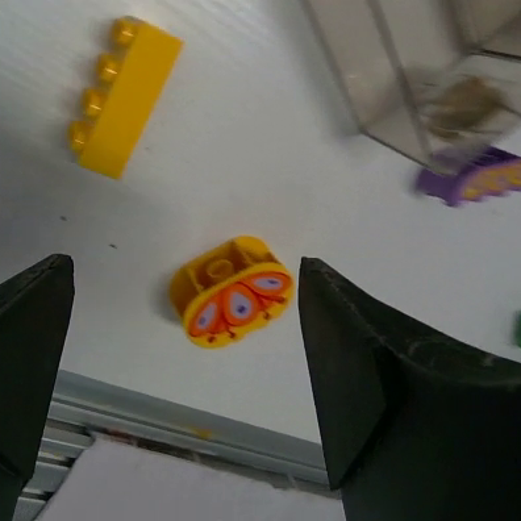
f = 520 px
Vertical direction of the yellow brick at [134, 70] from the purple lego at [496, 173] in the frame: up
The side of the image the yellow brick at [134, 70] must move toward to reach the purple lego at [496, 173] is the right.
